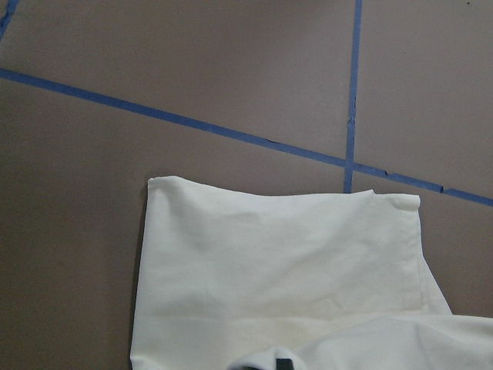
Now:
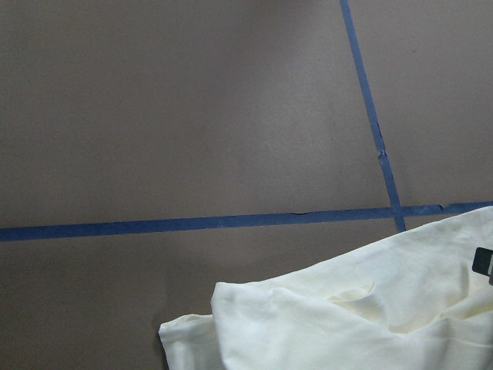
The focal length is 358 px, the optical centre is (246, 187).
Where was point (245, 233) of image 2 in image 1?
[226, 142]
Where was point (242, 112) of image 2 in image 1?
[250, 57]
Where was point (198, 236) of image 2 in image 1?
[190, 132]
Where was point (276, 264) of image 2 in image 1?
[242, 170]
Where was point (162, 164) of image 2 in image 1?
[178, 74]
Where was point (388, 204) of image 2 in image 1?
[344, 157]
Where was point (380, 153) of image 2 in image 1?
[350, 119]
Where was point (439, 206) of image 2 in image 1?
[384, 171]
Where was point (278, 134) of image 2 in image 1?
[274, 80]
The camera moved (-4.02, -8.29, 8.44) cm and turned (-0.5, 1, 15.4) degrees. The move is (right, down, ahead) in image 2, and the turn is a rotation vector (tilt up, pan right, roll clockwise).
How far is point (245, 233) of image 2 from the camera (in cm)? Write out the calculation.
Match in image 1: (226, 142)
Lens distortion: small
Without the rotation = (226, 142) rotated by (0.5, -1, -15.4) degrees = (208, 147)
Shift in y = 147 - 233 = -86 px
Pixels from centre = 147 - 187 = -40 px
Depth = (focal length * move down - pixels from centre * move ahead) / shift = (358 * (-8.29) - (-40) * 8.44) / (-86) = (-2967.82 - (-337.6)) / (-86) = -2630.22 / (-86) = 30.6 cm
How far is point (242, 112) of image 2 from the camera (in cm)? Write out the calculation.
Match in image 1: (250, 57)
Lens distortion: small
Without the rotation = (250, 57) rotated by (0.5, -1, -15.4) degrees = (209, 58)
Shift in y = 58 - 112 = -54 px
Pixels from centre = 58 - 187 = -129 px
Depth = (focal length * move down - pixels from centre * move ahead) / shift = (358 * (-8.29) - (-129) * 8.44) / (-54) = (-2967.82 - (-1088.76)) / (-54) = -1879.06 / (-54) = 34.8 cm
